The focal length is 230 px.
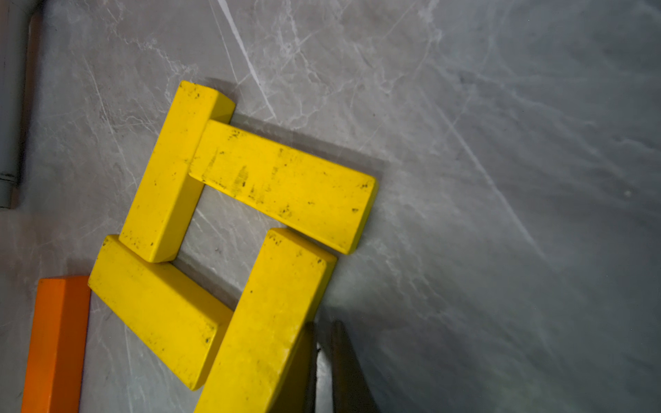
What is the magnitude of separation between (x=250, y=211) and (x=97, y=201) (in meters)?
0.129

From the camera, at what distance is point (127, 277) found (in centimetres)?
12.1

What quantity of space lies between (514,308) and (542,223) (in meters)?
0.029

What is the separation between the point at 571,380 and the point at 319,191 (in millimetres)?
100

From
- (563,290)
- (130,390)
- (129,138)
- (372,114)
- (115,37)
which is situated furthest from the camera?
(115,37)

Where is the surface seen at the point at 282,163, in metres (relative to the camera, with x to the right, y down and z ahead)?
(-0.021, -0.018, 0.100)

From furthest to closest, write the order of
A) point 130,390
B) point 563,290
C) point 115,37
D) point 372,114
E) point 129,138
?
point 115,37 → point 129,138 → point 130,390 → point 372,114 → point 563,290

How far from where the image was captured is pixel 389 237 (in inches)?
3.86

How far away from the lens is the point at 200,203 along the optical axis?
0.131 metres

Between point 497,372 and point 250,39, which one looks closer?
point 497,372

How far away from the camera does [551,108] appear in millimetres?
87

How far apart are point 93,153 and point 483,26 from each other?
25.1 centimetres

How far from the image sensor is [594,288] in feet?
0.255

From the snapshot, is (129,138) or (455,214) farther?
(129,138)

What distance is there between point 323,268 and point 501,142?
0.082 m

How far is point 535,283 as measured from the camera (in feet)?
0.270

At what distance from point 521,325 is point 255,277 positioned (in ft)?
0.324

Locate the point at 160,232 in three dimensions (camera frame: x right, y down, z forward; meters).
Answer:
(-0.088, 0.013, 0.118)

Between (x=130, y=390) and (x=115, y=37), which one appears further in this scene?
(x=115, y=37)

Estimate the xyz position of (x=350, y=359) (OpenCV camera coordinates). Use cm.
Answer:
(0.6, 4.5, 7.4)

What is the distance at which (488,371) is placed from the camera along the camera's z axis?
8.3 cm

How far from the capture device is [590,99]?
0.084 metres

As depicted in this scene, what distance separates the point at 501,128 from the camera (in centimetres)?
9.1
